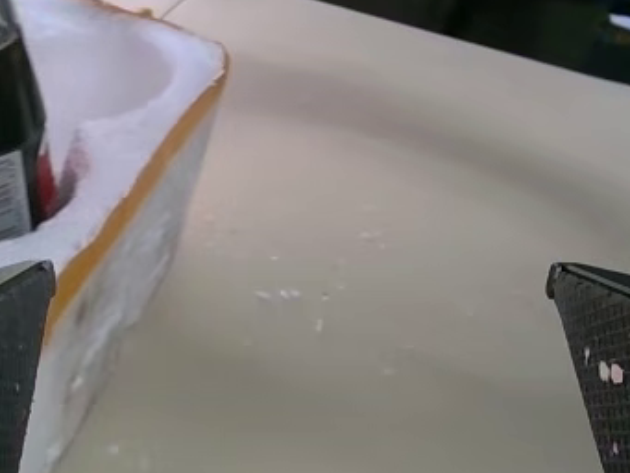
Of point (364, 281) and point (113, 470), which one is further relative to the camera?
point (364, 281)

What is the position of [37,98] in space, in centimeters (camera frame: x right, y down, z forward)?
(-7.6, -3.8, 19.2)

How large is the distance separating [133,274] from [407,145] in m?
0.259

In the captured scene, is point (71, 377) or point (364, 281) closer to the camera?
point (71, 377)

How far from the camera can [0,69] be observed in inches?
6.90

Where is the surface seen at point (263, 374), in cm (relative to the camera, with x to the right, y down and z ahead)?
(-2.1, 5.5, 29.3)

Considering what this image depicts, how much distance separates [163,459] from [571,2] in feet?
2.485

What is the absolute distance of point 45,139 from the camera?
0.198 meters

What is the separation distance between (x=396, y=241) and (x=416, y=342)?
71 millimetres

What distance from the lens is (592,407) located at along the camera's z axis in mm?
97

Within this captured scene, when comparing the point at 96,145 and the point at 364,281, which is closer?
the point at 96,145

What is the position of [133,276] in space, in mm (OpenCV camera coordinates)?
(-64, 14, 255)

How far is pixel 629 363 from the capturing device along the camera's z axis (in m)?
0.087

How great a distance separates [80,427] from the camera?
24.8 centimetres

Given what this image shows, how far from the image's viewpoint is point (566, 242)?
421 mm

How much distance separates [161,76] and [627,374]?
22.1 cm

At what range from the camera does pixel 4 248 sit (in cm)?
17.8

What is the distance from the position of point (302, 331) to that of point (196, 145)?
9.4 centimetres

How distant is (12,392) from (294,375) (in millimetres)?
218

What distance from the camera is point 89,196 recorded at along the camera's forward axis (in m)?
0.203

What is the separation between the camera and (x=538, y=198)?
1.491ft
